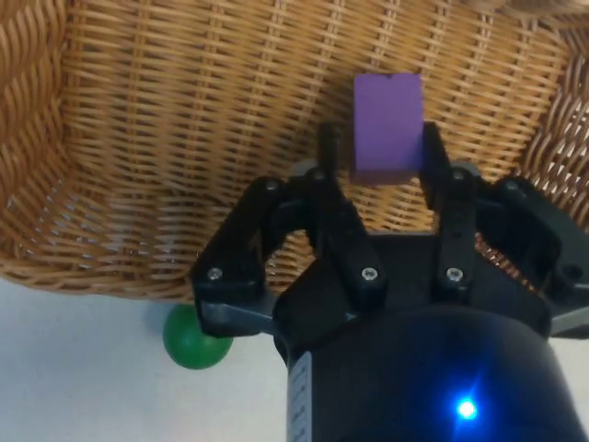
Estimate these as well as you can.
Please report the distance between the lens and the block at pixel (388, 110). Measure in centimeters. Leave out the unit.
22.4
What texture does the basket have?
Woven wicker
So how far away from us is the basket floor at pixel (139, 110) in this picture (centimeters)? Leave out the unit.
26.4
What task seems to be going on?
Moving a block into or out of a basket
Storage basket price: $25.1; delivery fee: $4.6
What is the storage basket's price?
The storage basket's price is $25.1.
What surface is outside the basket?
A plain white or pale grey surface lies outside the basket.
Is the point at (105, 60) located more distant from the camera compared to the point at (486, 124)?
nope
